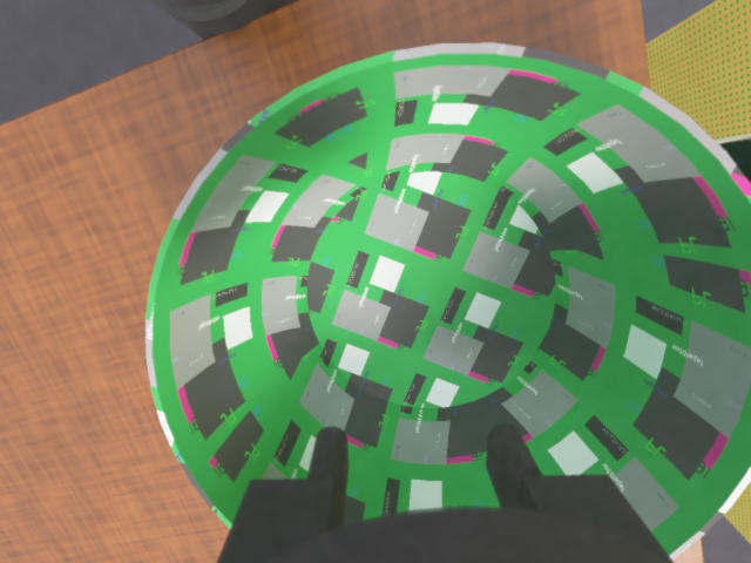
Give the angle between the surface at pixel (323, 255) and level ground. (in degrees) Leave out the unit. 0
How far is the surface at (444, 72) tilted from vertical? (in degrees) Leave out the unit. 2
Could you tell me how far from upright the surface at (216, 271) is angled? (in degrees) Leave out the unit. 7
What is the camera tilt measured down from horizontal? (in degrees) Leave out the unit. 74
